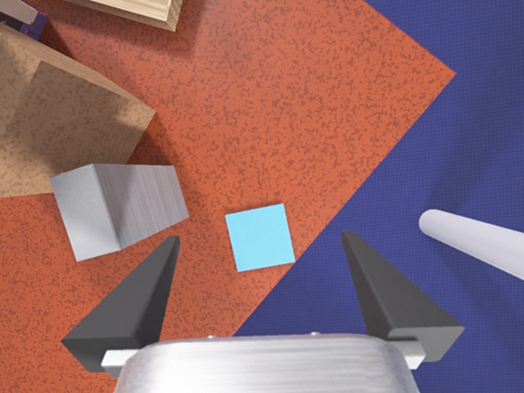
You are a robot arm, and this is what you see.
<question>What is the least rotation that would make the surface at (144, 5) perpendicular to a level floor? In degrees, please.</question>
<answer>90 degrees.</answer>
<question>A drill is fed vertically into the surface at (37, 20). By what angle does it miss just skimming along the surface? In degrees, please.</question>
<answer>29 degrees.</answer>
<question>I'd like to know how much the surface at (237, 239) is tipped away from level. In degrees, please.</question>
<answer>0 degrees.</answer>
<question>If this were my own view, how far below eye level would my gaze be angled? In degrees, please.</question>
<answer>82 degrees.</answer>
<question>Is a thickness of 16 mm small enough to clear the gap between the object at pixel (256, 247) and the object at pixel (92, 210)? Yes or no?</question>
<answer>Yes.</answer>
